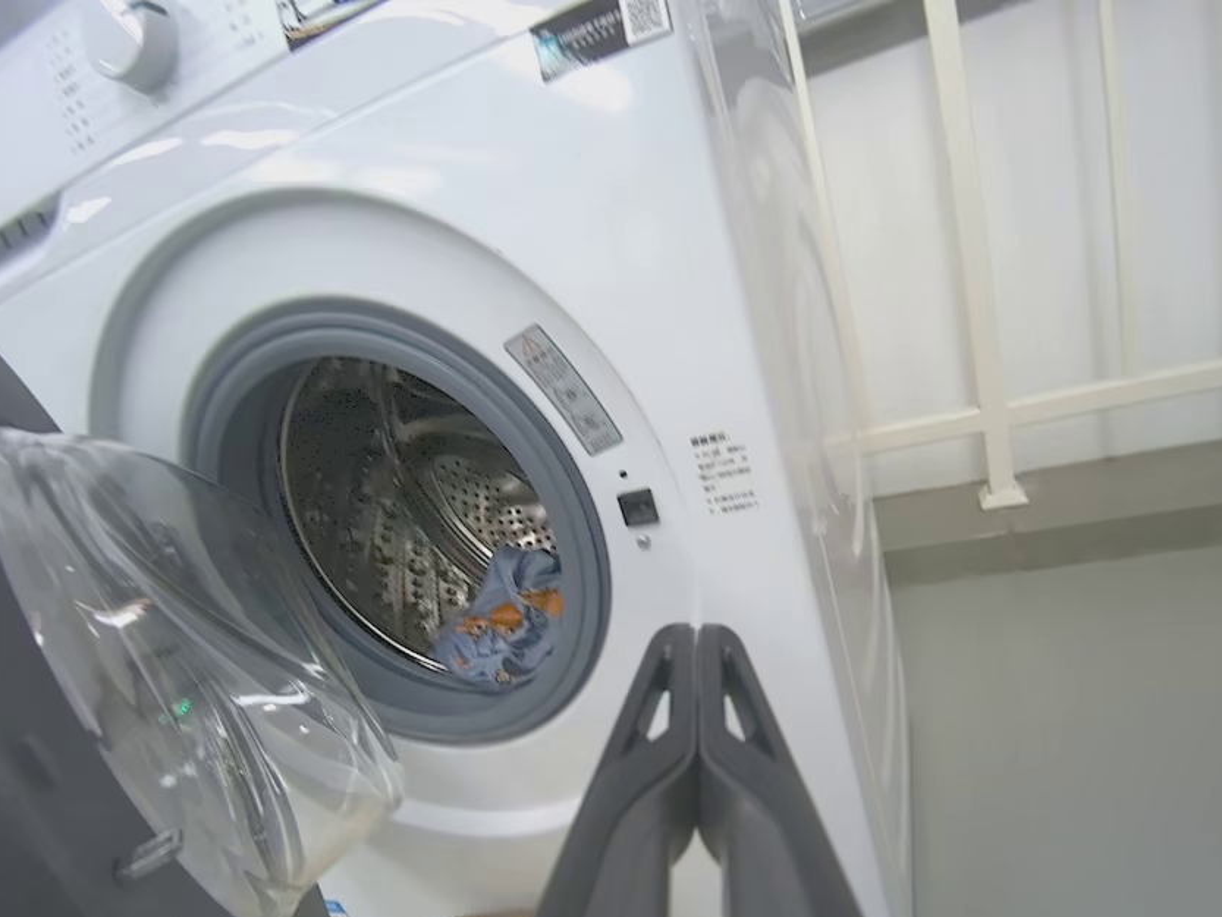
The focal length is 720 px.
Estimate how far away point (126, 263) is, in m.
0.395
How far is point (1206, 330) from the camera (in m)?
0.911
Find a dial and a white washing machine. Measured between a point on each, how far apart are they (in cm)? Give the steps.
Dial: pixel (118, 46), depth: about 35.0 cm
White washing machine: pixel (385, 261), depth: about 38.6 cm
Offset in the image plane: about 16.4 cm
Depth offset = 38.6 - 35.0 = 3.6 cm
Straight-line distance = sqrt(offset in the image plane^2 + depth offset^2) = sqrt(16.4^2 + 3.6^2) = 16.8 cm
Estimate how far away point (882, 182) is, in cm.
90.2
